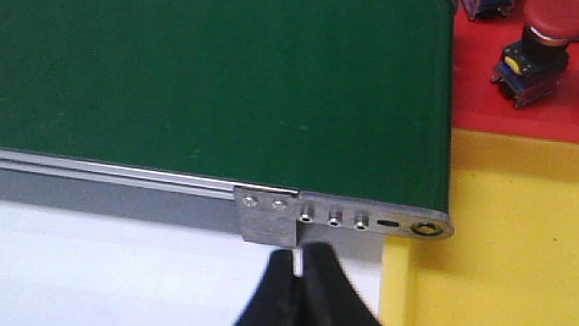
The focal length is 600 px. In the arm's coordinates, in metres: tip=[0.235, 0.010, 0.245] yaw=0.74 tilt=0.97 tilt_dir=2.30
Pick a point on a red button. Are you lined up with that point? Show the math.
Red button: pixel (556, 15)
Where the gripper would land if it went straight down: below the image
Offset right in the image ≈ 0.154 m
Offset up in the image ≈ 0.222 m
Image right, in the arm's axes = (cos(yaw), sin(yaw)) = (cos(0.74), sin(0.74)) = (0.738, 0.674)
Image up, in the arm's axes = (-sin(yaw), cos(yaw)) = (-0.674, 0.738)
Move = offset right · image right + offset up · image up = 0.154 · (0.738, 0.674) + 0.222 · (-0.674, 0.738) = (-0.036, 0.268) m
New position = tip + move = (0.235, 0.010) + (-0.036, 0.268) = (0.199, 0.278) m
Length of the move = √((-0.036)² + 0.268²) = 0.270 m
Lined up (within 0.02 m)? 0.270 ≥ 0.02, so no
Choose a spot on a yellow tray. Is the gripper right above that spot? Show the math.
Yellow tray: pixel (547, 314)
Where the gripper would land if it went straight down: below the image
Offset right in the image ≈ 0.138 m
Offset up in the image ≈ 0.069 m
Image right, in the arm's axes = (cos(yaw), sin(yaw)) = (cos(0.74), sin(0.74)) = (0.738, 0.674)
Image up, in the arm's axes = (-sin(yaw), cos(yaw)) = (-0.674, 0.738)
Move = offset right · image right + offset up · image up = 0.138 · (0.738, 0.674) + 0.069 · (-0.674, 0.738) = (0.055, 0.144) m
New position = tip + move = (0.235, 0.010) + (0.055, 0.144) = (0.290, 0.154) m
Length of the move = √(0.055² + 0.144²) = 0.154 m
Lined up (within 0.02 m)? 0.154 ≥ 0.02, so no
